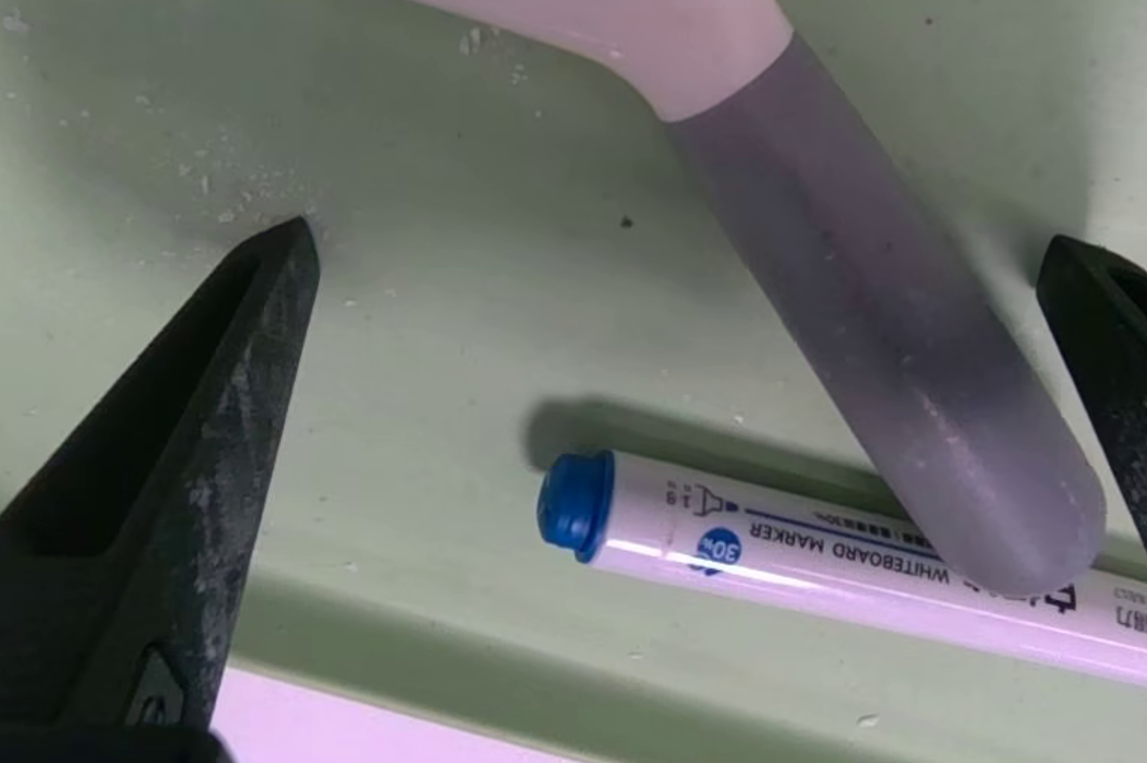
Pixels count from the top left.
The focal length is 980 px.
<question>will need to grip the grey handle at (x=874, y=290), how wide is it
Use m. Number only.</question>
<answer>0.021</answer>
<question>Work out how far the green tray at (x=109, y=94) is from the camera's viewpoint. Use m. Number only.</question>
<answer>0.115</answer>
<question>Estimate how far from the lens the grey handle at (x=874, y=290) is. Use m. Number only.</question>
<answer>0.109</answer>
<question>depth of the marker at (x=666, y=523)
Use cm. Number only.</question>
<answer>13.0</answer>
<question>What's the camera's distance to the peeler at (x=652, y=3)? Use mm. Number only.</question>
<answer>97</answer>
